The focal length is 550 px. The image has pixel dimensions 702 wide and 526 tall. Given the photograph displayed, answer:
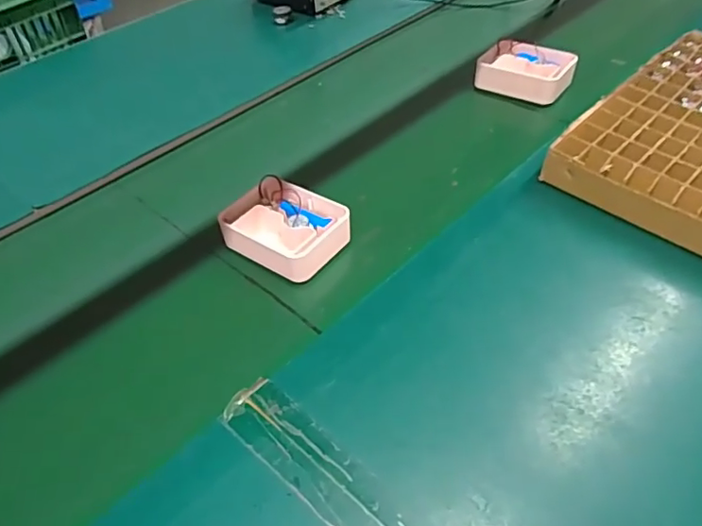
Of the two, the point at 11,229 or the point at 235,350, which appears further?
the point at 11,229

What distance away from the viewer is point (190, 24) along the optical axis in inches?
46.38

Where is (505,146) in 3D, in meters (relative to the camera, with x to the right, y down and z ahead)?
(0.210, -0.157, 0.766)

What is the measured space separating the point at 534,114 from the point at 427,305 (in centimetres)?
42.0

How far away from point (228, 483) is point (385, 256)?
292 mm

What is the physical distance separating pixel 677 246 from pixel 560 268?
128 mm

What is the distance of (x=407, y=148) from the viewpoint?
767mm

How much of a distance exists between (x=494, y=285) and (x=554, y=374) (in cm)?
11.3

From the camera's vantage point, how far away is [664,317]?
1.789 feet

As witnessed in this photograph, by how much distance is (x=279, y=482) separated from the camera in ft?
1.396

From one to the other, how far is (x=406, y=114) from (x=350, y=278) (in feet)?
1.140

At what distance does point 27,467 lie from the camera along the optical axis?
1.454 feet

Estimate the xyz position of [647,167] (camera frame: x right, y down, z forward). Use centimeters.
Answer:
(32.8, -10.4, 62.8)

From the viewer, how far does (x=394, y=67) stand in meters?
1.174

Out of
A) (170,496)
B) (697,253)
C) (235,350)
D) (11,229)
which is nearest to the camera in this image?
(170,496)

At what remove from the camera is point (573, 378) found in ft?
1.648

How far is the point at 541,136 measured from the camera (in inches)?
30.83

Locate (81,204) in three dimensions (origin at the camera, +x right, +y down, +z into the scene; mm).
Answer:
(-340, -73, 682)

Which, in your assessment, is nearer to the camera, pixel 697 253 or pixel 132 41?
pixel 697 253

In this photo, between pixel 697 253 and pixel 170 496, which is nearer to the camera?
pixel 170 496

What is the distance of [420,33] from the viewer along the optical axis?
1200mm

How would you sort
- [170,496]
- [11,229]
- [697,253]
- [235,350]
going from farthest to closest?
[11,229]
[697,253]
[235,350]
[170,496]

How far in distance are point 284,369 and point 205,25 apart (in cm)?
93.8
